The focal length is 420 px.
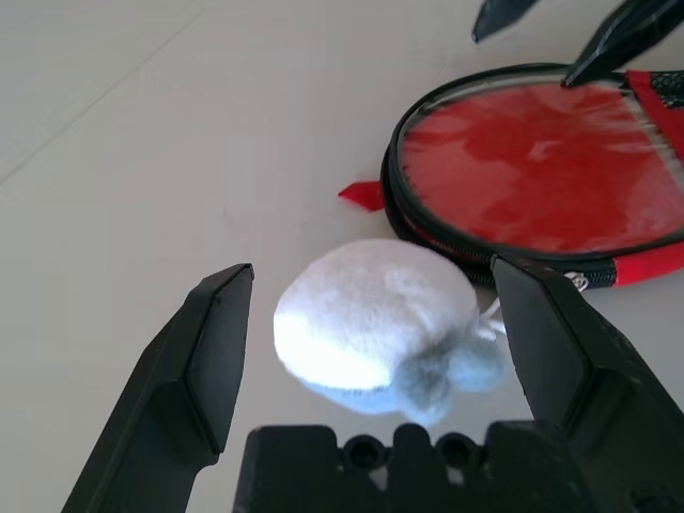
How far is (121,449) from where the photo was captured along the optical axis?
65 millimetres

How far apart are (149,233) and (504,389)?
0.249 meters

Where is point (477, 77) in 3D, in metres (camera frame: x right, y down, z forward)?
(0.101, -0.137, 0.319)

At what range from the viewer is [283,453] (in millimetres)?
62

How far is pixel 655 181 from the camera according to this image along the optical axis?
241mm

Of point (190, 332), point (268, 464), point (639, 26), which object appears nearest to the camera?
point (268, 464)

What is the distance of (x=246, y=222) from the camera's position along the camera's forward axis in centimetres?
29.3

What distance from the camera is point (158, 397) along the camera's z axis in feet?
0.244

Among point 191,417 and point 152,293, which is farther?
point 152,293

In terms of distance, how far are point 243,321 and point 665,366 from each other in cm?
19.4

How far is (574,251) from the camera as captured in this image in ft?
0.709

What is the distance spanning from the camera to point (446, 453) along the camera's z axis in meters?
0.063

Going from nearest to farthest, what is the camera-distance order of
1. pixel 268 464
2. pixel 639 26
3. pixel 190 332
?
pixel 268 464
pixel 190 332
pixel 639 26

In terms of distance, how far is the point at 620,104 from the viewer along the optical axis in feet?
0.936

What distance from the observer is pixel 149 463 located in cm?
7.0

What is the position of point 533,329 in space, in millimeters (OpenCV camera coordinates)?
(43, 16, 97)

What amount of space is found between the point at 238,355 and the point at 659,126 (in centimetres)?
29.2

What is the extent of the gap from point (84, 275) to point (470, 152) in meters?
0.270

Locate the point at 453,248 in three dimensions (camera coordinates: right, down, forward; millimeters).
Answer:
(60, -6, 232)

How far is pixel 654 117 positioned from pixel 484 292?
16.8cm

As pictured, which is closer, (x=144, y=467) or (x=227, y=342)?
(x=144, y=467)

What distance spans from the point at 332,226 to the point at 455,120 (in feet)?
0.387

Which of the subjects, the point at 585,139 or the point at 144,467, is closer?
the point at 144,467
